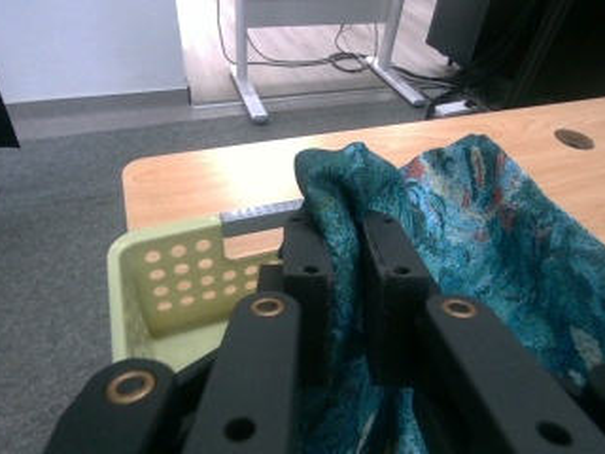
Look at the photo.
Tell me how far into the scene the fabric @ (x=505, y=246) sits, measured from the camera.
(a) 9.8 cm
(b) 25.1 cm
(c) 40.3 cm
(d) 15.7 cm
d
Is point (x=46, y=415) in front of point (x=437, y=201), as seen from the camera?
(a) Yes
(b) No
b
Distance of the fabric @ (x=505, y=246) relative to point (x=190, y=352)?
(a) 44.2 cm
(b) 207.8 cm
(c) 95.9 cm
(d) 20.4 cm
d
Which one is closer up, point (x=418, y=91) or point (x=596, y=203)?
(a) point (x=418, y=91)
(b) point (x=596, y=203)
b
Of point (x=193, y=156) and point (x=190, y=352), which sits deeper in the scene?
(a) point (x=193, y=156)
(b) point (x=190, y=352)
a
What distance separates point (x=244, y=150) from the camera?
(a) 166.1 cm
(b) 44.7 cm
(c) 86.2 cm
b
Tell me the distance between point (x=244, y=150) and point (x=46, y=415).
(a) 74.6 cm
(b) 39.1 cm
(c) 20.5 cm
a
